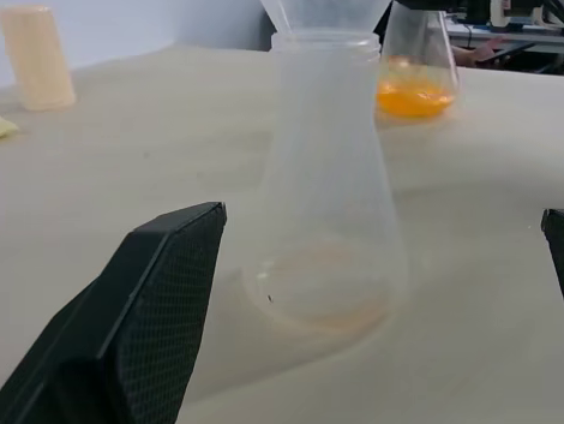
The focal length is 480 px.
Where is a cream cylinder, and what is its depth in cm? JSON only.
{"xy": [34, 51], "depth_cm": 47.3}
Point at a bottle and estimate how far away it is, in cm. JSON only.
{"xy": [418, 87], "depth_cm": 43.8}
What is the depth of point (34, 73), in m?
0.479
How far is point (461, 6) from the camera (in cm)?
37.8
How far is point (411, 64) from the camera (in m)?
0.428
